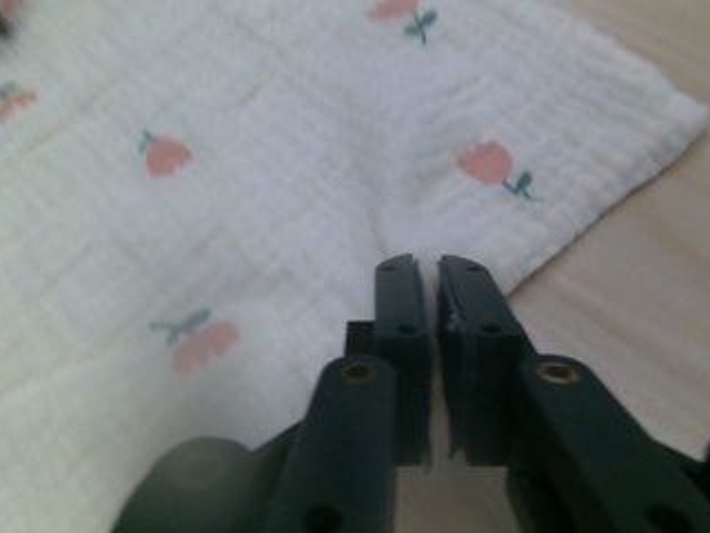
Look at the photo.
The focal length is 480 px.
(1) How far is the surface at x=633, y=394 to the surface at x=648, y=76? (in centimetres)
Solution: Close to 9.4 centimetres.
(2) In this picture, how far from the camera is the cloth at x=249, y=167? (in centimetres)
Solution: 15.6 centimetres from the camera.
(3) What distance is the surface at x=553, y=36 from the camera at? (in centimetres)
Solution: Depth: 15.1 centimetres.
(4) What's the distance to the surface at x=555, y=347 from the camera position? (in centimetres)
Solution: Around 11.0 centimetres.
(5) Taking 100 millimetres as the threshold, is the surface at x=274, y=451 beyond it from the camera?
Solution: No
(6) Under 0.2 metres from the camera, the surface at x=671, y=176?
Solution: Yes
